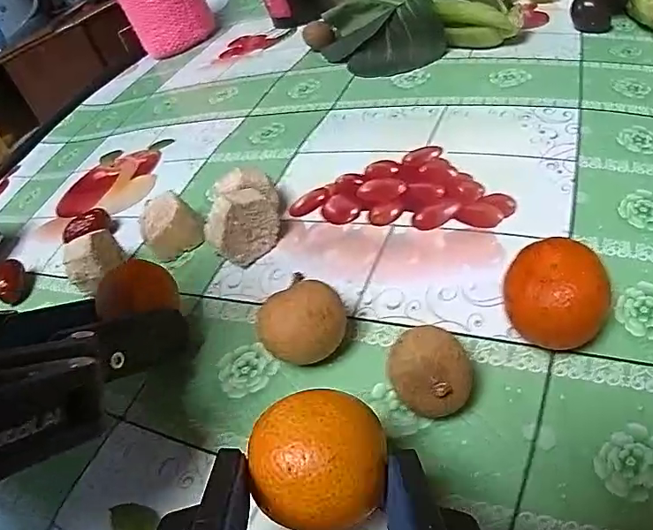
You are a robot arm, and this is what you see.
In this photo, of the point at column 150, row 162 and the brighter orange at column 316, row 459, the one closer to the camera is the brighter orange at column 316, row 459.
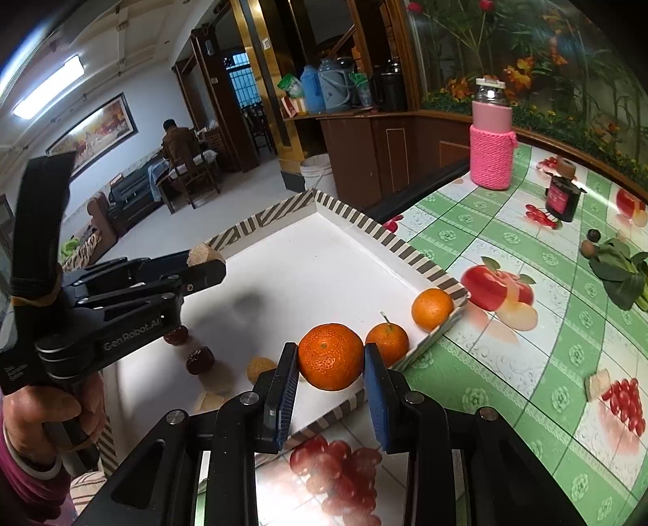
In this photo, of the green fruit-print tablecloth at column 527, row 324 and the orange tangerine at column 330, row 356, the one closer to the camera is the orange tangerine.
